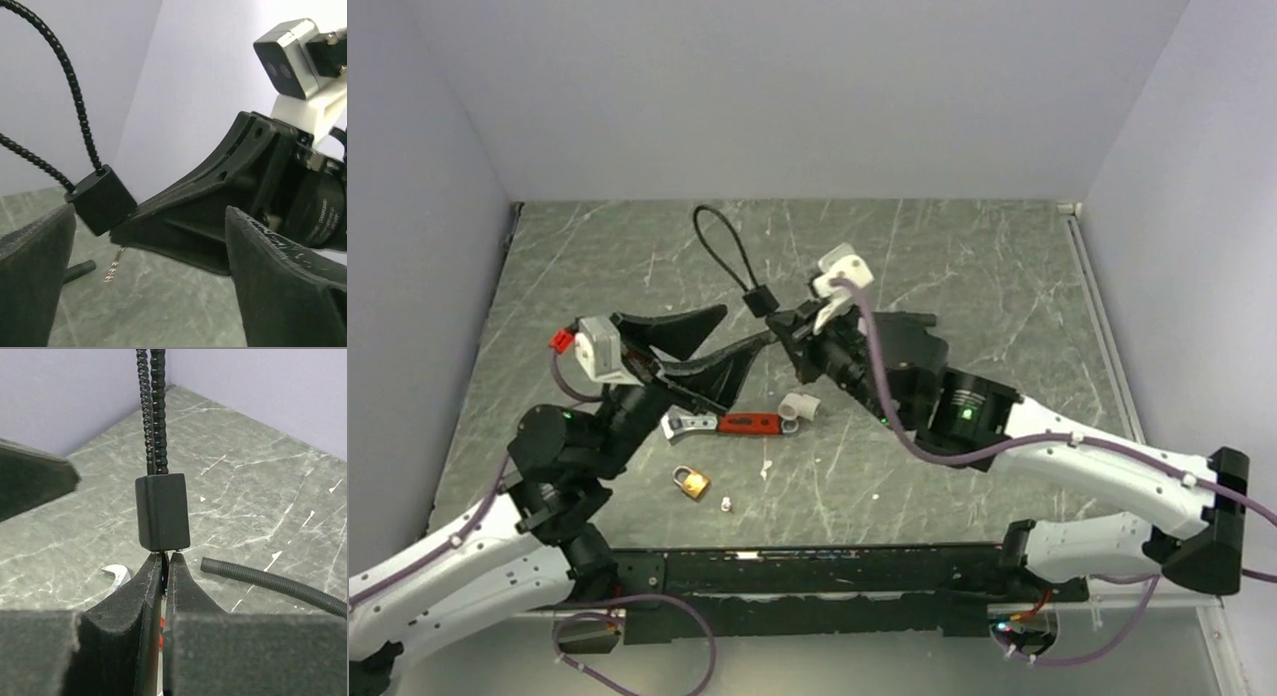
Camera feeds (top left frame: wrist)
1. Could you work out the distance between the block at (102, 199) and the surface at (137, 89) in centimetres?
83.1
2. Give me the range from the camera to the surface at (97, 103). Measure in centimetres.
87.3
3. Any idea how far the surface at (229, 144) is from the surface at (97, 103) in centimetres?
73.4
